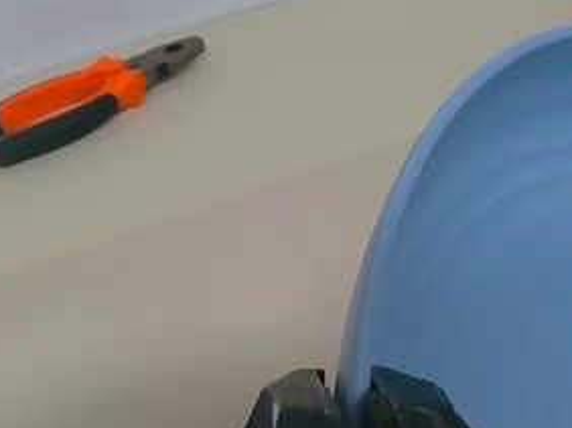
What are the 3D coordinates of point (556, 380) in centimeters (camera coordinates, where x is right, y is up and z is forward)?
(4.7, -2.9, 13.7)

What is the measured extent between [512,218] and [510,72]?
2.7 cm

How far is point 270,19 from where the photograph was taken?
0.53 m

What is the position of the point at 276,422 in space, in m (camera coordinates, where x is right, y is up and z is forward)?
(-0.001, -0.020, 0.076)

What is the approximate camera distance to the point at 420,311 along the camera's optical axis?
0.13 m

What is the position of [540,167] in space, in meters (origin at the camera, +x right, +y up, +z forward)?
(0.049, 0.009, 0.156)

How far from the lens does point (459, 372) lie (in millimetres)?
129

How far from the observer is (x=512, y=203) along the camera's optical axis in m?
0.15

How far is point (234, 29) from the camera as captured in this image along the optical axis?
0.52 m

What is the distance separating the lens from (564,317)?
14.6 cm

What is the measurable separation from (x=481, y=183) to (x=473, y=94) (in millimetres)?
16

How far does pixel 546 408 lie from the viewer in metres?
0.13

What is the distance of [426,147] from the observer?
0.436 feet

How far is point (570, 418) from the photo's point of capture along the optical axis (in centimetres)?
13.4
